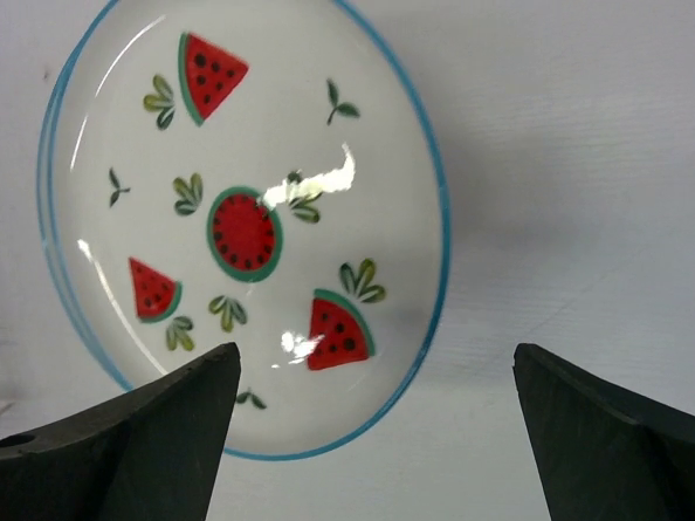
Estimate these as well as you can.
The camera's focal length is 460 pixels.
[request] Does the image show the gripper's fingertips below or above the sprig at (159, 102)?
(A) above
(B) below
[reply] B
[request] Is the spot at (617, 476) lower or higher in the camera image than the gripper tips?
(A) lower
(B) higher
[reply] A
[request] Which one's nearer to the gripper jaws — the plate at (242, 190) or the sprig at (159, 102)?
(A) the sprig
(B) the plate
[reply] B
